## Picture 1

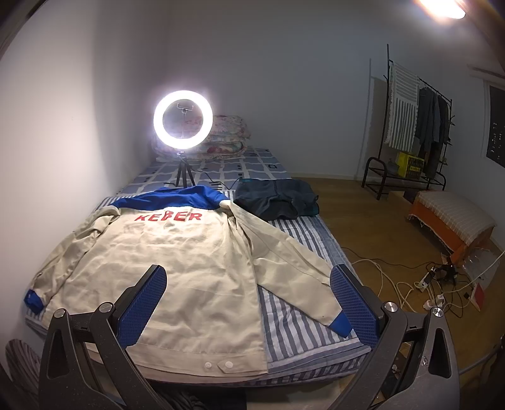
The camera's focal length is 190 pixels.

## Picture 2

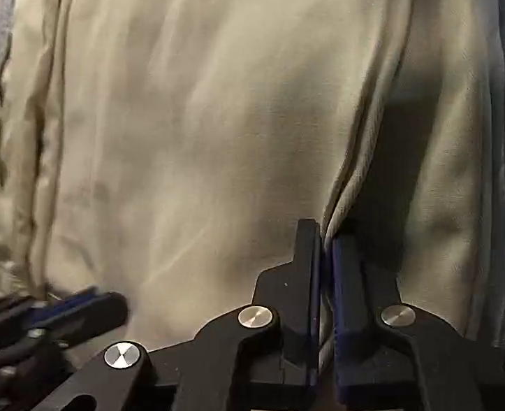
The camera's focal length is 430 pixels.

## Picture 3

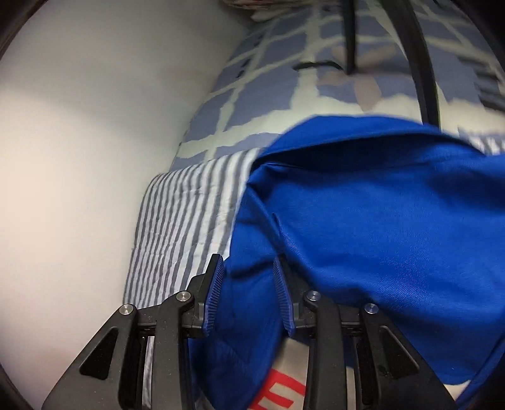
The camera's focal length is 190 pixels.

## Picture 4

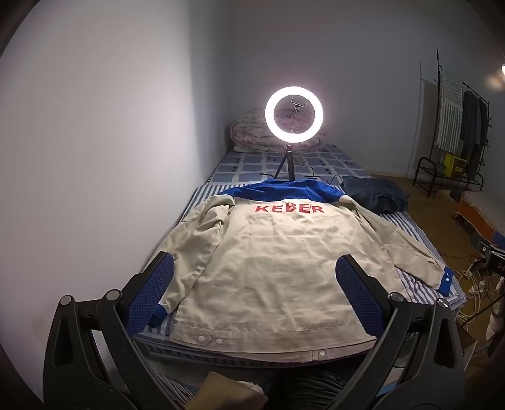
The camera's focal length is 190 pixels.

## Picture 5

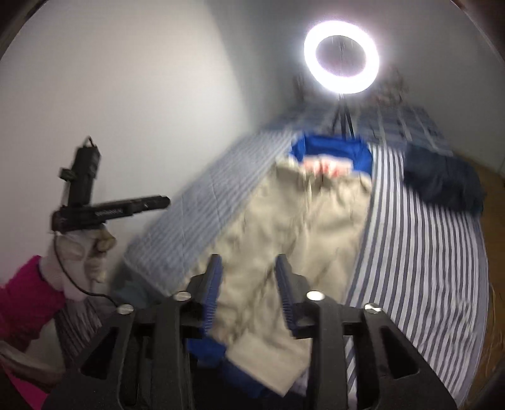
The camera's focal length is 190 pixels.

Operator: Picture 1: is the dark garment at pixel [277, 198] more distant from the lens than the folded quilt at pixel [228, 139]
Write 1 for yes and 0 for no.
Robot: 0
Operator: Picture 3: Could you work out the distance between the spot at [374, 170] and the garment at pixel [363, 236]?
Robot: 41 millimeters
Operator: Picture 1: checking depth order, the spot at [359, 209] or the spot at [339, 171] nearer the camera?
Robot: the spot at [359, 209]
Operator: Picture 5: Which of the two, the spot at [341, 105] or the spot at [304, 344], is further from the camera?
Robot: the spot at [341, 105]
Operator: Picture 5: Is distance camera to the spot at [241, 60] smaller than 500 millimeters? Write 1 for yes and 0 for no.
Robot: 0
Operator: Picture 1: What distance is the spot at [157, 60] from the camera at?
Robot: 1178 millimeters
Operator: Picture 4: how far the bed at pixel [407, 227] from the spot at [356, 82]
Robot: 1735 millimeters
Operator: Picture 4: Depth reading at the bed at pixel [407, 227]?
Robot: 594 millimeters
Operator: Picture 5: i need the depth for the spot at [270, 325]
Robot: 276 millimeters
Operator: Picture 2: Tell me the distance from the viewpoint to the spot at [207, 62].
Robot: 150 millimeters
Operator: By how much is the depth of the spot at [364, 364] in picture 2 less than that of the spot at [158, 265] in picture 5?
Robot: 354 millimeters
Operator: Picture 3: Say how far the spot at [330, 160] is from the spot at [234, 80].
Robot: 370 millimeters
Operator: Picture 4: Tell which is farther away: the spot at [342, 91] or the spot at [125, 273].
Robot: the spot at [342, 91]
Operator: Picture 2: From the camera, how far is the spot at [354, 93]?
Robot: 104 millimeters
